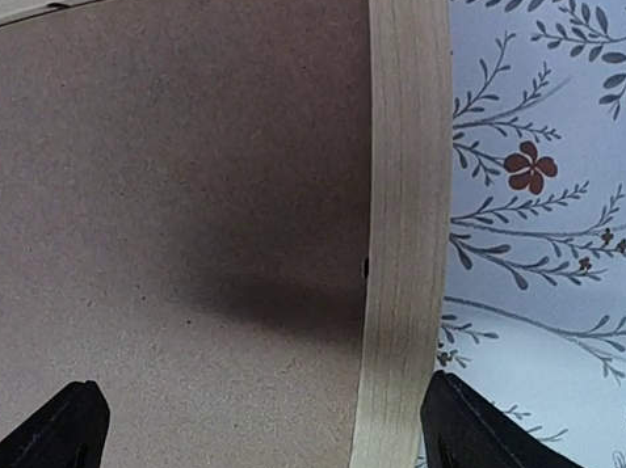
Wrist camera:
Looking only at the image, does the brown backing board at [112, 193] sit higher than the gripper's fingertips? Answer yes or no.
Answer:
Yes.
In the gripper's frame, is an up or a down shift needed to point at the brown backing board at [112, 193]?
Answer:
Up.
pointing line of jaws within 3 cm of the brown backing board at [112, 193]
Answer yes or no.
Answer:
No.
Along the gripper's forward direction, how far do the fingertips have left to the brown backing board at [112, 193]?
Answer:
Around 51 mm.
